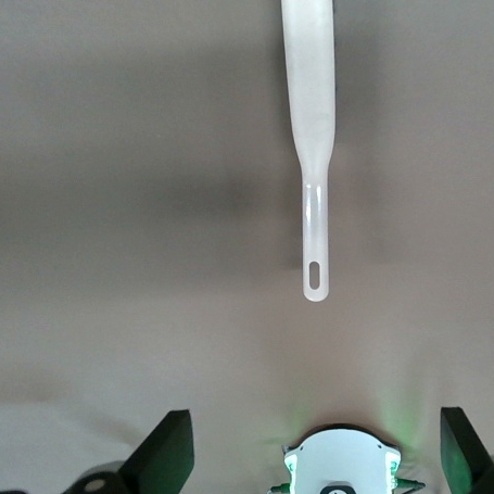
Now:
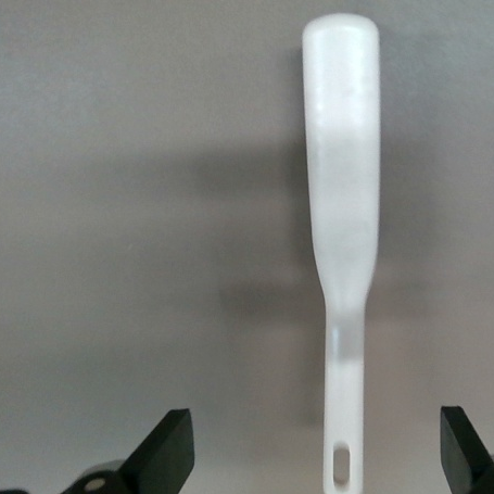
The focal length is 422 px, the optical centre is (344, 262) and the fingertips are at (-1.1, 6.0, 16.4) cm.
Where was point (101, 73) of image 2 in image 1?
out of view
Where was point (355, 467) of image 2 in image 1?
[323, 276]
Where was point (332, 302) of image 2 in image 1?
[306, 167]
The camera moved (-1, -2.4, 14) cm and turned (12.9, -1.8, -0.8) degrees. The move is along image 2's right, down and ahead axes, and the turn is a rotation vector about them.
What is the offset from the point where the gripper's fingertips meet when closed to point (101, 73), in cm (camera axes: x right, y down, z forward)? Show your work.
Match in image 1: out of view, so can't triangulate
Estimated depth ≈ 25.5 cm
Right of the camera ≈ -14.9 cm
Down from the camera ≈ -11.6 cm
From the fingertips = (right, down, depth) - fingertips = (-14.9, -11.6, 25.5) - (-1.1, 6.0, 16.4) = (-13.8, -17.6, 9.1) cm
Between the fingers? no
